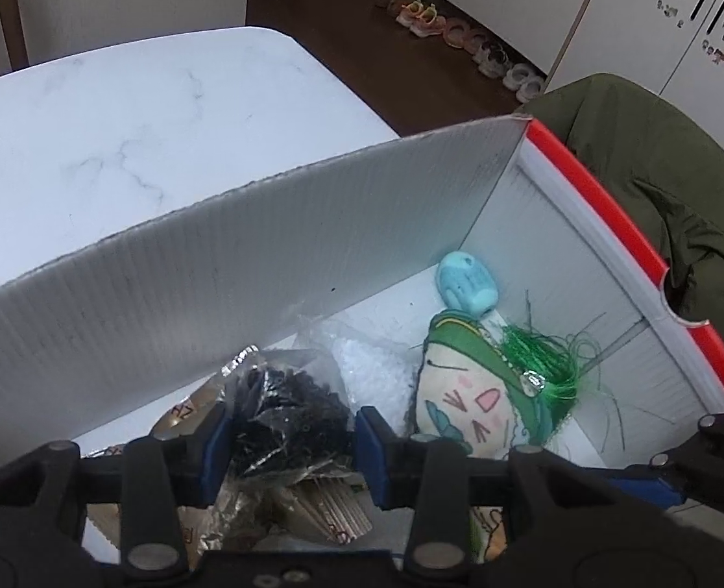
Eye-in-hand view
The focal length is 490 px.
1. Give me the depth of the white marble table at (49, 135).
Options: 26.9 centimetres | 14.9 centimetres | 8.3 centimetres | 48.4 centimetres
26.9 centimetres
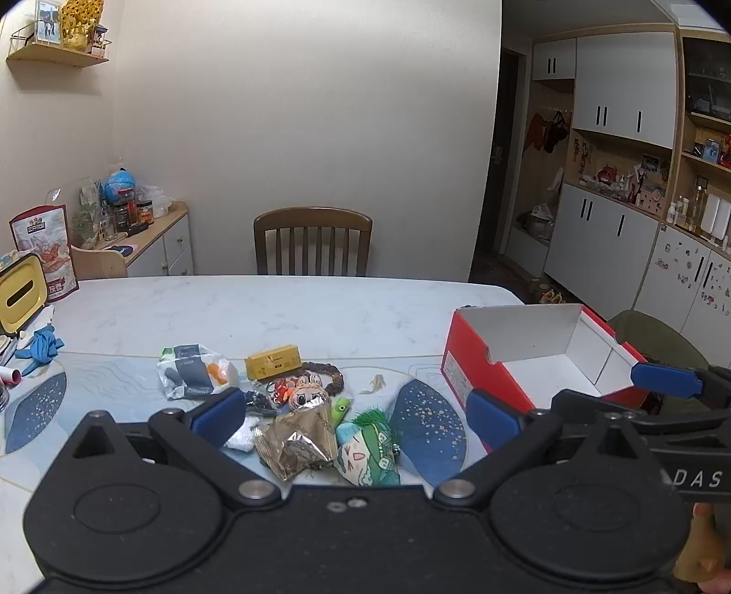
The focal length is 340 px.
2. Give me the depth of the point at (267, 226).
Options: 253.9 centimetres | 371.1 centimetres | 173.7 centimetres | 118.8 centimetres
118.8 centimetres
